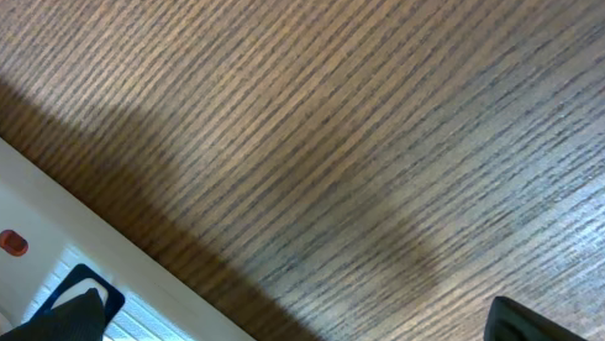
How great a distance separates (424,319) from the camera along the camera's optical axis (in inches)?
4.54

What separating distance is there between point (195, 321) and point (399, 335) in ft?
0.192

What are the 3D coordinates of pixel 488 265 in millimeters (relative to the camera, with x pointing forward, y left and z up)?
(111, -51, -26)

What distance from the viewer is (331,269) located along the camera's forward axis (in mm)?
115

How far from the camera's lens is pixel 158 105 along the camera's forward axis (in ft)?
0.359

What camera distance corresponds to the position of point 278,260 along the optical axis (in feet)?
0.378

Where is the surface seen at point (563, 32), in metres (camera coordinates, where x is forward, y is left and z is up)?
(0.099, -0.064, 0.034)

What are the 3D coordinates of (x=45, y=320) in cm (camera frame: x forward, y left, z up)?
(7.5, 4.9, -2.9)

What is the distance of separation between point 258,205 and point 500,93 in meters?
0.070

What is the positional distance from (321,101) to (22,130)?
0.087m

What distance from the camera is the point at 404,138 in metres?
0.106

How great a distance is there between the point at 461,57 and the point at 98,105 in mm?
98

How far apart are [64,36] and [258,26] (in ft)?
0.177

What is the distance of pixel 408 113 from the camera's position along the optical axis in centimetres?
10.5

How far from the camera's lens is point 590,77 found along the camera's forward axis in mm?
100

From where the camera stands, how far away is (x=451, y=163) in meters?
0.107

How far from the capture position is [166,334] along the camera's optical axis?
0.107 m
